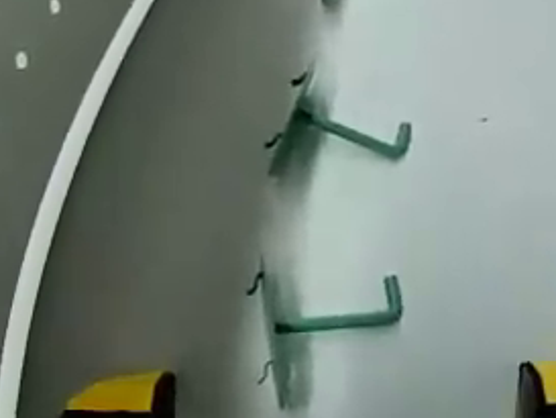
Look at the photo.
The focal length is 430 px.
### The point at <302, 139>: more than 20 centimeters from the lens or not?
no

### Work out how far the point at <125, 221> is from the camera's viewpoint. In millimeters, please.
~152 millimeters

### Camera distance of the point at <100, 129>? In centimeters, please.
~16.9 centimeters

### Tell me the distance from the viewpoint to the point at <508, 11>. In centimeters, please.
~16.4 centimeters

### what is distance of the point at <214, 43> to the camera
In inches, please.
~7.0 inches

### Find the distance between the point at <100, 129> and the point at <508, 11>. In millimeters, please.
~190 millimeters

